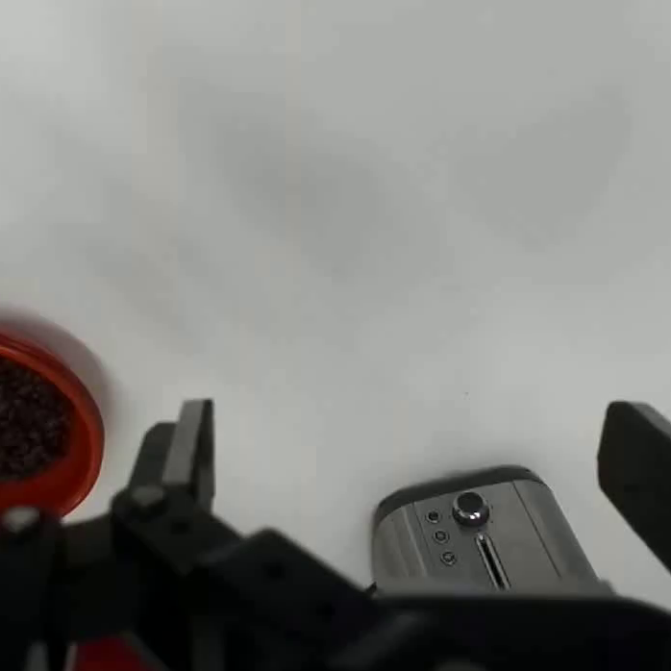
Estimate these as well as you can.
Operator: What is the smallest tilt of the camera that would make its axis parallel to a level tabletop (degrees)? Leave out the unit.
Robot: 55
